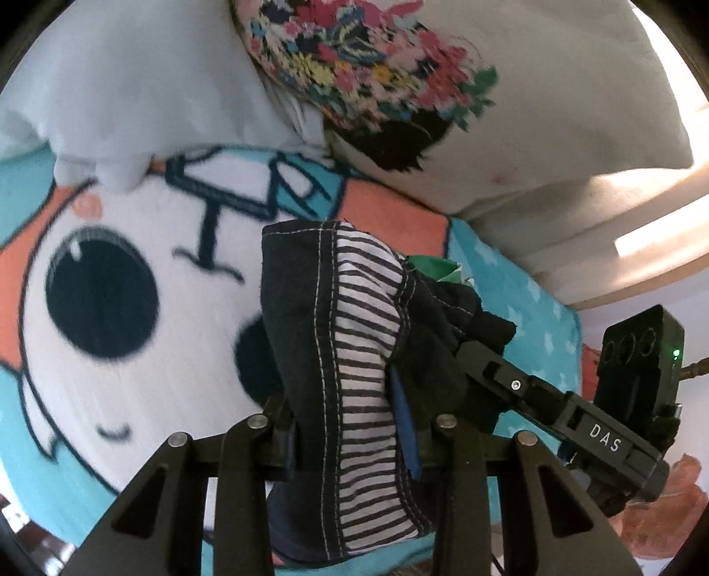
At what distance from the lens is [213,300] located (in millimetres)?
158

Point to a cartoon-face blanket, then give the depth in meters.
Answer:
(133, 377), 0.119 meters

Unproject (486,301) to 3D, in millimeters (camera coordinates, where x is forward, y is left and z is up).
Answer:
(301, -163, -3)

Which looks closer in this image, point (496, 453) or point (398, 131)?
point (496, 453)

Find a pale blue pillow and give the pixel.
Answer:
(124, 98)

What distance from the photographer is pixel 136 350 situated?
12.5 cm

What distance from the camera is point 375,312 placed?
0.101 meters

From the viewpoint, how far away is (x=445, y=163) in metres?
0.174

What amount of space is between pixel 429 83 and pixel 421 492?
187mm

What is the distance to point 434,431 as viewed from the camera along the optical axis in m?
0.071

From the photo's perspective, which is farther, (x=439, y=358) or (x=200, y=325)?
(x=200, y=325)

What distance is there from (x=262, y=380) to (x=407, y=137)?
18.5 centimetres

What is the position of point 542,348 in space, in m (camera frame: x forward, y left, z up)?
(0.377, -0.325, -0.084)

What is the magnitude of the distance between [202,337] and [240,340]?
2.5 cm

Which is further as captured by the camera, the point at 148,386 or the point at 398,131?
the point at 398,131

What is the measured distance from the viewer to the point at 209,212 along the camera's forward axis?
168mm

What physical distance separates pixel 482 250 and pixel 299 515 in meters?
0.350

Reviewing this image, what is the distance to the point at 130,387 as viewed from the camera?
4.59 inches

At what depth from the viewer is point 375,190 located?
0.250 meters

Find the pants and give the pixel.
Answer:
[310,337]
